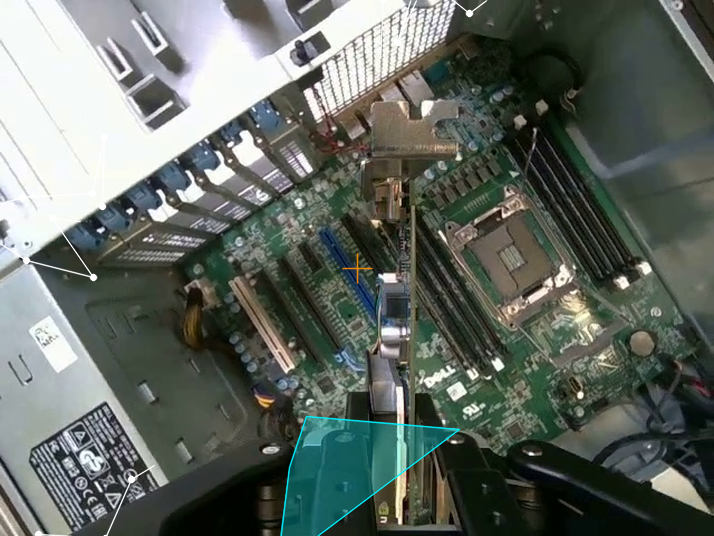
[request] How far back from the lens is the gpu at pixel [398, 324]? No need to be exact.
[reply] 145 millimetres
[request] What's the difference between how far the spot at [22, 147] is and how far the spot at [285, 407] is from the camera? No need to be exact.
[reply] 94 millimetres
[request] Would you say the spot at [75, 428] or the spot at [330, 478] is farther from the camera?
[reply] the spot at [75, 428]
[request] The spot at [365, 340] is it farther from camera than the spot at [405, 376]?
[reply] yes
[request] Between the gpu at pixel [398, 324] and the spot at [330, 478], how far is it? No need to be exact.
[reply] 65 millimetres
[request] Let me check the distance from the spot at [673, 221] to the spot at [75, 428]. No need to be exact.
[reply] 382 millimetres
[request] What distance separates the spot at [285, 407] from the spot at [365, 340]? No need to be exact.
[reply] 90 millimetres
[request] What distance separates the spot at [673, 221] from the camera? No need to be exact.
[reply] 296 millimetres
